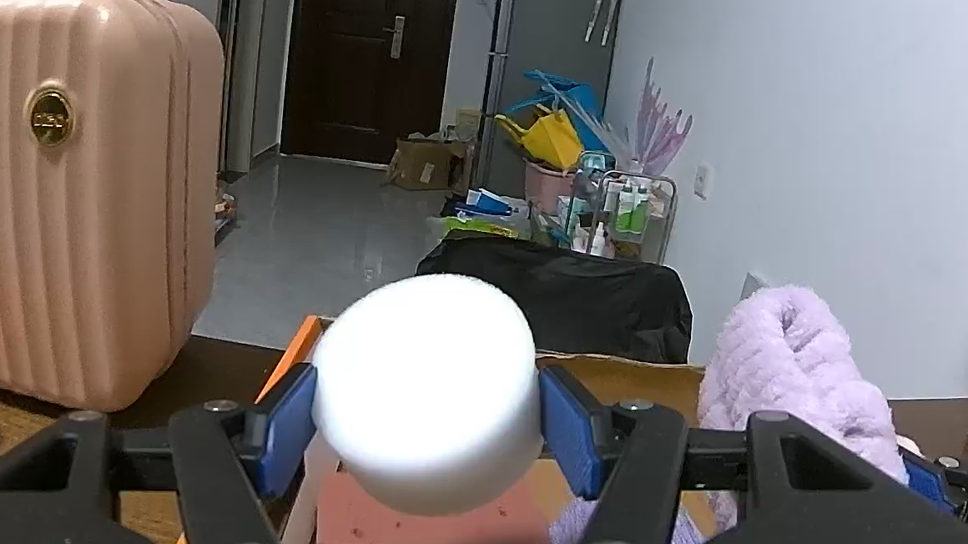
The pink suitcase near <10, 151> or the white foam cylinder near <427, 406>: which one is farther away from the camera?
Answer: The pink suitcase
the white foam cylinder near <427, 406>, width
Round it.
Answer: 5 centimetres
